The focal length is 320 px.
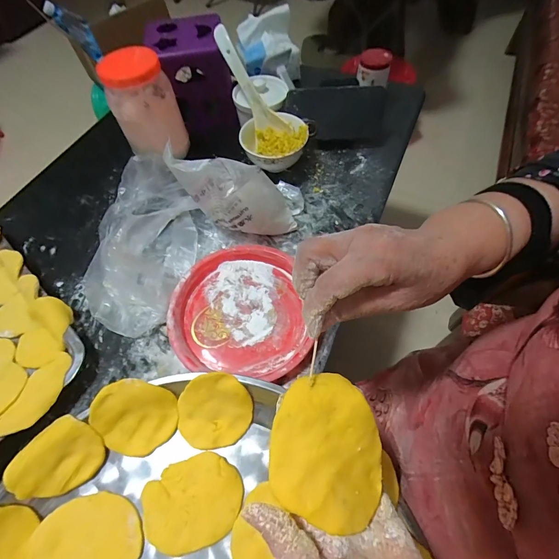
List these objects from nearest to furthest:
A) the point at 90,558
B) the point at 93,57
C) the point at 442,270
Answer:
the point at 442,270 → the point at 90,558 → the point at 93,57

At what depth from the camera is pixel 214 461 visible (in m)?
0.339

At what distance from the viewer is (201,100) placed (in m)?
0.589

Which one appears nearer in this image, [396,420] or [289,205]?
[396,420]

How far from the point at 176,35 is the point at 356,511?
73.0 centimetres

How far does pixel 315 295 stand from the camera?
0.677 ft

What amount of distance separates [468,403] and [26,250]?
0.633 m

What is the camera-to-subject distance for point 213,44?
52.4 centimetres

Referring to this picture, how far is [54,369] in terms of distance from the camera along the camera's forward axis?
38.1cm

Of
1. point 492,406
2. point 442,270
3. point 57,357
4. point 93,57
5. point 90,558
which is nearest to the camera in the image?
point 442,270

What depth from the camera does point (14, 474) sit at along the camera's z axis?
1.036 ft

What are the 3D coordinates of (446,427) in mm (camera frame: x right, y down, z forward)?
(146, 130, 279)

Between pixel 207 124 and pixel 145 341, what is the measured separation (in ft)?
1.451

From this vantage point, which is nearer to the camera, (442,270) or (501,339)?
(442,270)

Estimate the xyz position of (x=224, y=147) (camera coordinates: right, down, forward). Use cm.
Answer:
(-11.5, -27.6, 66.7)

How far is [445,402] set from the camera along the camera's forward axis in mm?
297

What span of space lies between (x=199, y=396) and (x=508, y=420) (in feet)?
0.927

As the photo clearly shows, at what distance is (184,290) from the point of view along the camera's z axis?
1.409 ft

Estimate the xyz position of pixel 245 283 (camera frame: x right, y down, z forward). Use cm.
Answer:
(-4.8, 0.6, 45.0)

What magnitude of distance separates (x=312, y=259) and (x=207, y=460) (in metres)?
0.263

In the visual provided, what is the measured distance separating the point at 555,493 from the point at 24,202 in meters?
0.751

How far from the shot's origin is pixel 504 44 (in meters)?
1.720

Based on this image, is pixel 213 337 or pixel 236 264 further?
pixel 236 264
